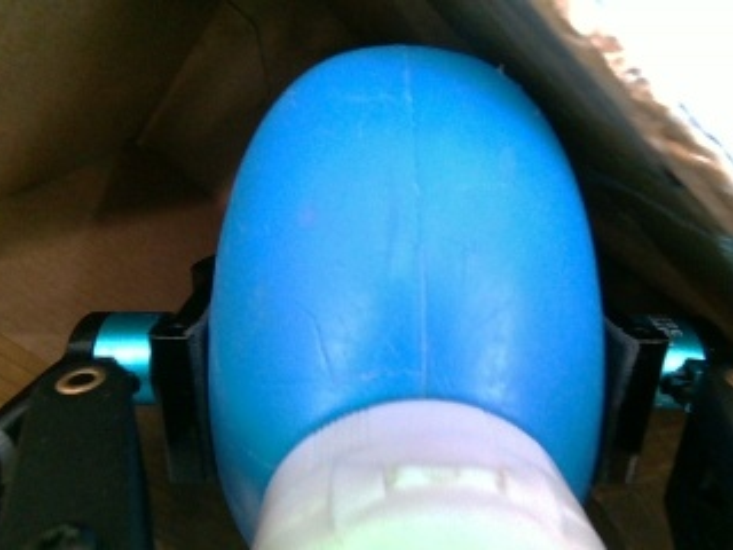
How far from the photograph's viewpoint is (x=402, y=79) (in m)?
0.074

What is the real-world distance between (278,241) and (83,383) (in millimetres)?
34

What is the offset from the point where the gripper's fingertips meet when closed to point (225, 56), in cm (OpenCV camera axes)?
(-6.2, -9.8, 8.8)

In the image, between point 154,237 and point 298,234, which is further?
point 154,237

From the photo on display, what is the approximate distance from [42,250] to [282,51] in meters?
0.131

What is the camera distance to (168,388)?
0.249 ft

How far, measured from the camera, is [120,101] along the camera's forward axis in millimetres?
155

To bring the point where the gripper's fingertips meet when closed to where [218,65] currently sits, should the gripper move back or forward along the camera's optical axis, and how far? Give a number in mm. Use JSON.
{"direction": "forward", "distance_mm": 89}

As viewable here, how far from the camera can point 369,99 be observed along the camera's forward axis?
2.86 inches

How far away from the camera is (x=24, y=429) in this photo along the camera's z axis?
57 millimetres

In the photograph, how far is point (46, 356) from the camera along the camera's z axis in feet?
0.277

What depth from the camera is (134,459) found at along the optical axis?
0.184ft

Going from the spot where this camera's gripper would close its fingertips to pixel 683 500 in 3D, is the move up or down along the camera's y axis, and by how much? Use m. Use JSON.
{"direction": "down", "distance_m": 0.024}

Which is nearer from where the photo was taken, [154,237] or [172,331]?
[172,331]

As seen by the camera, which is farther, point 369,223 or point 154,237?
point 154,237

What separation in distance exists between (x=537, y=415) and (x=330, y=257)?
33 millimetres

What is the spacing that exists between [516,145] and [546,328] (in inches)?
1.03

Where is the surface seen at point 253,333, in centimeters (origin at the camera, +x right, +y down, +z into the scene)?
(-1.5, 0.8, 6.7)

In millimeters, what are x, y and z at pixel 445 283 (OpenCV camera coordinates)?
(10, 1, 64)

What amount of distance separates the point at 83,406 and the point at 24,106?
0.072 meters

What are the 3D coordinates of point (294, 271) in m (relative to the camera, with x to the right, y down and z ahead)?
(-0.010, 0.000, 0.066)

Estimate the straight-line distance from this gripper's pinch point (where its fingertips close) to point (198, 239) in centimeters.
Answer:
9.9

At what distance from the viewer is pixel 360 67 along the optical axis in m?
0.076

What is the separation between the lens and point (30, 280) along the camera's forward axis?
4.13 inches
